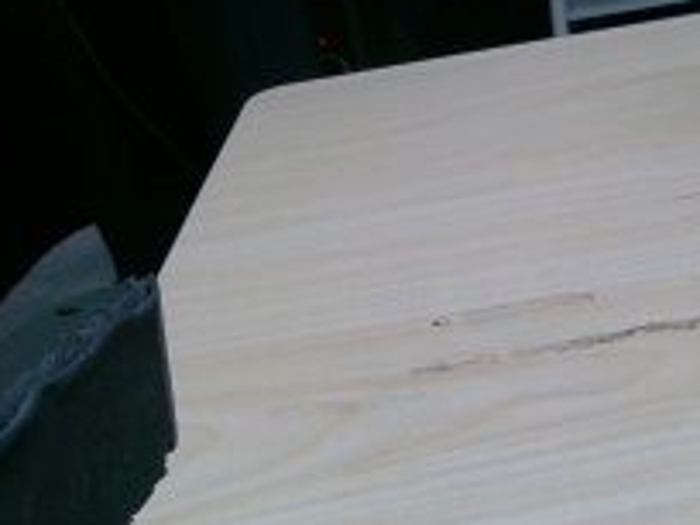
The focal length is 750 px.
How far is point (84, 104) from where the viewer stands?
160.5 centimetres

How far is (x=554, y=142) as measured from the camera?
0.379 meters

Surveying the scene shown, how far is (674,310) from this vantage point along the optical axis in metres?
0.243

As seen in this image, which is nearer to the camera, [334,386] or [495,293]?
[334,386]

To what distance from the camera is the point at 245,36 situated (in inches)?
61.47

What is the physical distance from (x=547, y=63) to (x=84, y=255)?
1570 millimetres

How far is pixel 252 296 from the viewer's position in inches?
12.70

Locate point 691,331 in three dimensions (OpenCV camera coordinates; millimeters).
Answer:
(112, 23, 232)

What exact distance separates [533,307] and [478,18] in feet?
7.065

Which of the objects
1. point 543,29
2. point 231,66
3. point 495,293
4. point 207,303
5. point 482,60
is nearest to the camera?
point 495,293

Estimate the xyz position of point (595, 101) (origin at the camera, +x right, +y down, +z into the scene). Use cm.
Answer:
(14.1, -9.3, 41.3)

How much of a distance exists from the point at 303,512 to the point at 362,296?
0.106m

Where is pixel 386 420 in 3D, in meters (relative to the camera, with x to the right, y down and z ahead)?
(0.012, 0.050, 0.236)

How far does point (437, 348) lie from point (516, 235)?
77 millimetres

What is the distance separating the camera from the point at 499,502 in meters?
0.196

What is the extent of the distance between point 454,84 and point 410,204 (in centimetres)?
16.6

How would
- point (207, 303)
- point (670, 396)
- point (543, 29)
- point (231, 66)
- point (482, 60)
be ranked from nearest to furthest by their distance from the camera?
point (670, 396), point (207, 303), point (482, 60), point (231, 66), point (543, 29)

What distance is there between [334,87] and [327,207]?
0.196 meters

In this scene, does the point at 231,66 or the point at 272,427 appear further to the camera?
the point at 231,66

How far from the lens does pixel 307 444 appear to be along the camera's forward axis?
23.7 centimetres

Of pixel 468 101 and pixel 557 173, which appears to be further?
pixel 468 101

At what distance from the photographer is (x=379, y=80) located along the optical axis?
0.534 meters

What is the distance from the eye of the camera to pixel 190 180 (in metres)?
1.793
